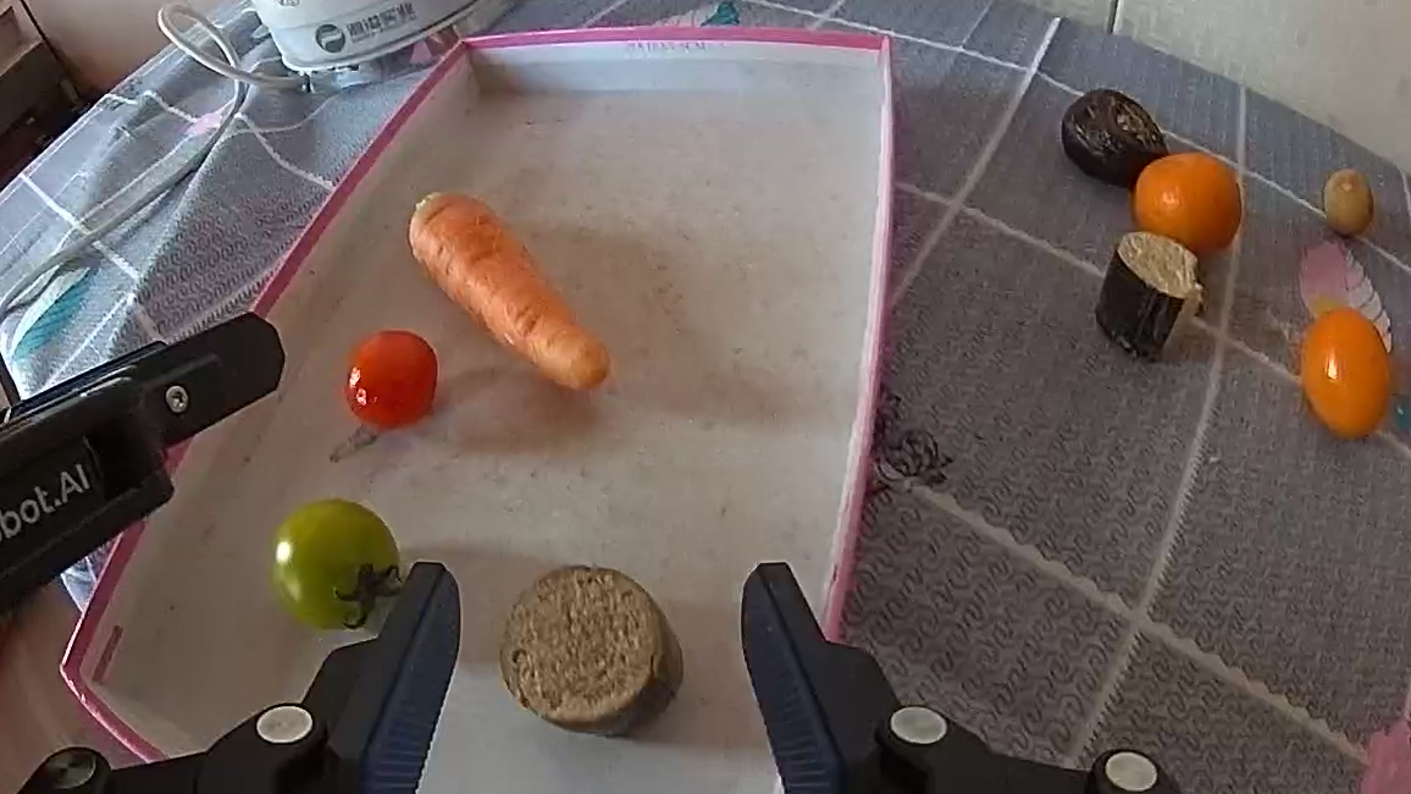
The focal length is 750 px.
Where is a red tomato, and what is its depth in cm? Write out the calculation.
Position in the image: (393, 378)
Edges: (391, 330), (391, 429)
Size in pixels = 429 − 330 = 99 px
Actual size ≈ 2.9 cm
Depth = focal length × actual size ÷ size in pixels = 750 × 2.9 ÷ 99 = 22.0 cm
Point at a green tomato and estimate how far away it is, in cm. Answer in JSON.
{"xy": [332, 563], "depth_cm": 16.5}
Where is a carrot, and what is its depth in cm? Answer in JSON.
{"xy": [507, 286], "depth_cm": 21.4}
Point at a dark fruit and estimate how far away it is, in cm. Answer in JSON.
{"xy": [1111, 136], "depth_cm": 20.9}
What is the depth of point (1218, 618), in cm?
13.3
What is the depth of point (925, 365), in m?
0.20
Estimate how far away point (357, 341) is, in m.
0.25
